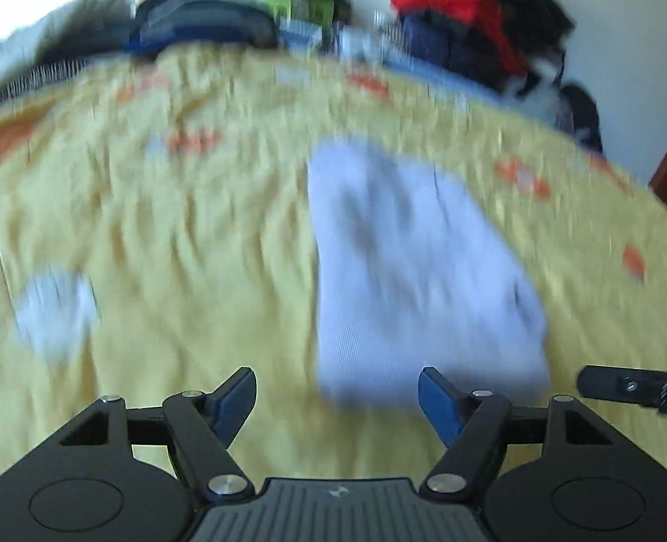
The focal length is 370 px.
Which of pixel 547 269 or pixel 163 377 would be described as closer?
pixel 163 377

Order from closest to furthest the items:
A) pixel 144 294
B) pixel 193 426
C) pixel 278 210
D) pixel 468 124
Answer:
pixel 193 426 → pixel 144 294 → pixel 278 210 → pixel 468 124

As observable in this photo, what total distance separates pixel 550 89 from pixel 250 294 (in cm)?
183.3

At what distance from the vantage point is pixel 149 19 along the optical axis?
2.137 ft

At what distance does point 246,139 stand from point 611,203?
635mm

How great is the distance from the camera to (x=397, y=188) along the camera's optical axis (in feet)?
1.156

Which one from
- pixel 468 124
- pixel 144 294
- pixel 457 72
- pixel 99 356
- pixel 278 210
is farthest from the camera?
pixel 457 72

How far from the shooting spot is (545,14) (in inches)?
50.17

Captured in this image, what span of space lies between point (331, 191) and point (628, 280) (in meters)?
0.399

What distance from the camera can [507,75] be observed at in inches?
55.24

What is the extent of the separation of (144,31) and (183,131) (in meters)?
0.509

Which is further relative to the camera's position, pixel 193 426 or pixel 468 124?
pixel 468 124

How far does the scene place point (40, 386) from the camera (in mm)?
163

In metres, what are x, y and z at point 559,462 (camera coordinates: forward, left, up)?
(0.056, -0.045, -0.037)

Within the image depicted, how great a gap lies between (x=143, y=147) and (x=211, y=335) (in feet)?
0.789

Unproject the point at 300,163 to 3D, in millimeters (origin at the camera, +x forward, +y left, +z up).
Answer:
(369, 34, 110)

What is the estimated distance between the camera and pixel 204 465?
6.4 centimetres

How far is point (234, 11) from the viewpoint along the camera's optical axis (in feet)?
1.975

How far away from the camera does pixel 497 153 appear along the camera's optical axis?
529mm

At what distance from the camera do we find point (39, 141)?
33.6 cm

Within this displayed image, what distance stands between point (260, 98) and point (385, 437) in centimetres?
45.8

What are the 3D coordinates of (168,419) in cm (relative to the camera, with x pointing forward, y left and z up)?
(8.1, 4.1, -3.6)

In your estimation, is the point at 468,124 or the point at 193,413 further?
the point at 468,124
